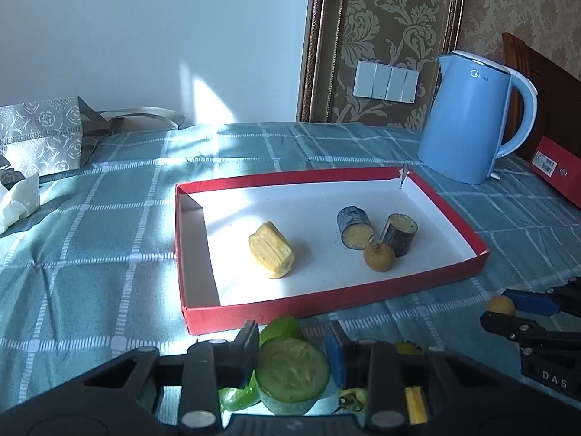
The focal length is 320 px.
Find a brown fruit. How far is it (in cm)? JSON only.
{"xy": [379, 257], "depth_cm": 30.0}
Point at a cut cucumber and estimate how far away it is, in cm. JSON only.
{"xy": [293, 373], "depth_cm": 12.2}
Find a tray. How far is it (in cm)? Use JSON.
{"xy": [223, 291], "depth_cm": 27.6}
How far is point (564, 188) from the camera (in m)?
0.52
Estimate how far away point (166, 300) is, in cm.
26.4
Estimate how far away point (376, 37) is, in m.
0.61
